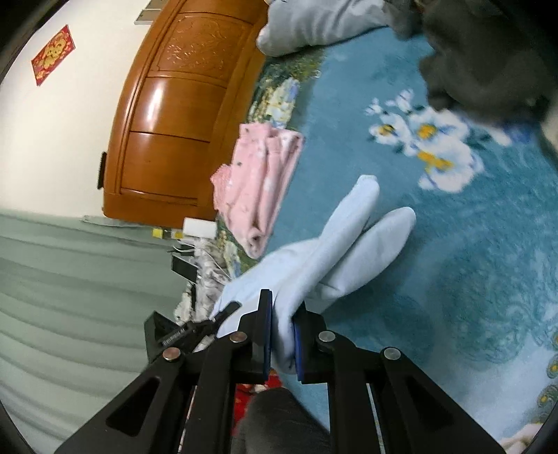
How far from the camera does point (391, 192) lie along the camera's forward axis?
0.733 feet

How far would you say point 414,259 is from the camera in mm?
189

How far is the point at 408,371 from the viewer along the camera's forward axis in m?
0.052

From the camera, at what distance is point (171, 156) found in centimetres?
79.4

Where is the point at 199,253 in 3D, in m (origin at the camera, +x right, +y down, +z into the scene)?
(-0.336, 0.062, 0.874)

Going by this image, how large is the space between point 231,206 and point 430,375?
1.710 ft

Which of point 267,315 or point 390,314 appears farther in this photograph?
point 390,314

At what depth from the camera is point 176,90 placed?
672 mm

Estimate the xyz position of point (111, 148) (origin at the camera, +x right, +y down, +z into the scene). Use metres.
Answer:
(-0.738, -0.401, 0.673)

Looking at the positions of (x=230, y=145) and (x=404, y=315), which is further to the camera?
(x=230, y=145)

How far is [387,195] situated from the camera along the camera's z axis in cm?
22.9

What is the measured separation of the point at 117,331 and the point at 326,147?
1454 mm

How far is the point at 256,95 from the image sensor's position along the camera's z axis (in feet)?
2.383

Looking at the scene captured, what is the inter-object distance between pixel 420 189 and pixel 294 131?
29.5 centimetres

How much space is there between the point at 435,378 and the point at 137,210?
43.37 inches

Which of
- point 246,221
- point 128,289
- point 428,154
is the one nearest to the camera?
point 428,154

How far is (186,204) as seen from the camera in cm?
90.9

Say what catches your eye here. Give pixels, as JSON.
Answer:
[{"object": "pale blue soft cotton garment", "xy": [314, 269]}]
